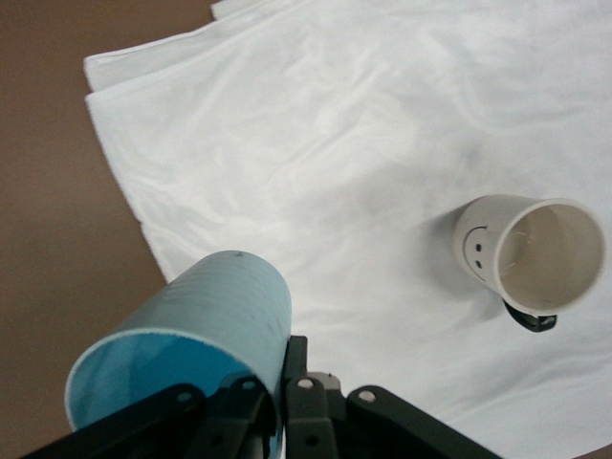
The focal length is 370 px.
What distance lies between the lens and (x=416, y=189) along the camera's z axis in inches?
13.91

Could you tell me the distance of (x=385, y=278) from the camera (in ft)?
1.222

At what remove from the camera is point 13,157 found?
33.1 centimetres

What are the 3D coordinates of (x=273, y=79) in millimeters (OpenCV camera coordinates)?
(-31, -134, 322)

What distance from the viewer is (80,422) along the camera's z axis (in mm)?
127

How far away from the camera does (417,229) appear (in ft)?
1.190

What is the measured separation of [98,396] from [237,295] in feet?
0.212

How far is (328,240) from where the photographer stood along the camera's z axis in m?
0.360

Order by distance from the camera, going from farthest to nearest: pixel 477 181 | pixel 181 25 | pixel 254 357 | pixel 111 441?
pixel 477 181
pixel 181 25
pixel 254 357
pixel 111 441

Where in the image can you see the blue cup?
(192, 345)

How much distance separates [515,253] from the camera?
0.364 m

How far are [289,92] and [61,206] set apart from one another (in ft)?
0.776

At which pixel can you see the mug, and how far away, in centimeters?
(531,252), 35.4 centimeters

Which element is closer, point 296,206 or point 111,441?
point 111,441

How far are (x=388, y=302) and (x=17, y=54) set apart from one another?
40.2 cm

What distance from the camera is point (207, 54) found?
1.035 feet

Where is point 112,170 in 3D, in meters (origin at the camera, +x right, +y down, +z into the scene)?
(-0.181, -0.058, 0.339)

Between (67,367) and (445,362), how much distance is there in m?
0.400

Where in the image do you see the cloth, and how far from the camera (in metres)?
(316, 163), 0.341 metres

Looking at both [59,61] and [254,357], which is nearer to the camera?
[254,357]
